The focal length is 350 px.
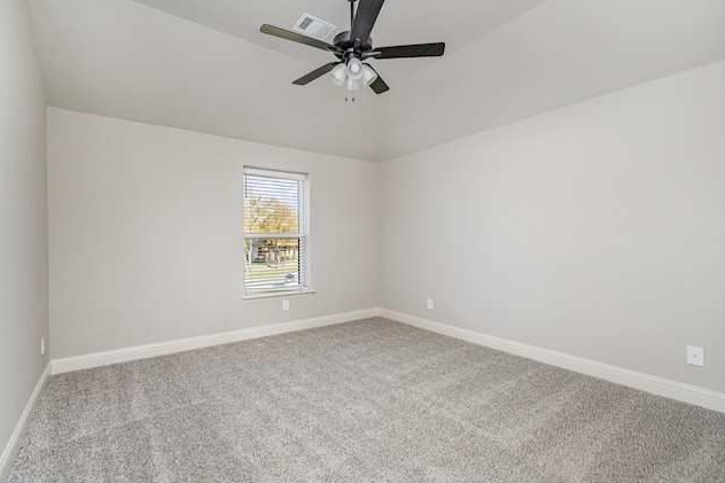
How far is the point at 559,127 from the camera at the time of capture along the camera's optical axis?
3.22 m

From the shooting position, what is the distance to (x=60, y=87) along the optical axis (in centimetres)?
294

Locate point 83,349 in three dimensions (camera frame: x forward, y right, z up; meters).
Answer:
(3.23, -2.59, -1.00)

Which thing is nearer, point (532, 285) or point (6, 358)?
point (6, 358)

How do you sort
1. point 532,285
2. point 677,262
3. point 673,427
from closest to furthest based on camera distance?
1. point 673,427
2. point 677,262
3. point 532,285

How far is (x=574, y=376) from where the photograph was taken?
118 inches

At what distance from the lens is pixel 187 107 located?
346 centimetres

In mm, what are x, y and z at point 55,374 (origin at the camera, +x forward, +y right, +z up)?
(3078, -2705, -1172)

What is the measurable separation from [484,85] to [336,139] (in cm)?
198

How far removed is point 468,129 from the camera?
3.92 metres

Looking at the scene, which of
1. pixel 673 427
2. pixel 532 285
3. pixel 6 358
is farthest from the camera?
pixel 532 285

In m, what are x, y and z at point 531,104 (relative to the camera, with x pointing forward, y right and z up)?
(3.28, 1.59, 1.28)

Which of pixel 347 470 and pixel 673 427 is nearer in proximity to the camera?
pixel 347 470

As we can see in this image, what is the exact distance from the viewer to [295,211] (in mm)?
4711

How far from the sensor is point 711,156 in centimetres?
242

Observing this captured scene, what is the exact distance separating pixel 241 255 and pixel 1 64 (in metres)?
2.64

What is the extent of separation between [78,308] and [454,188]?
4067 mm

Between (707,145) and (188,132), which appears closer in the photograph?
(707,145)

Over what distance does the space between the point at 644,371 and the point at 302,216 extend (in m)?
3.89

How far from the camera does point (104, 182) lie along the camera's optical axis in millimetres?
3324

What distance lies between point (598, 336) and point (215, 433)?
3.07 meters

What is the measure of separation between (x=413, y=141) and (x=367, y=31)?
260cm

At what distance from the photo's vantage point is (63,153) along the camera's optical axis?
124 inches
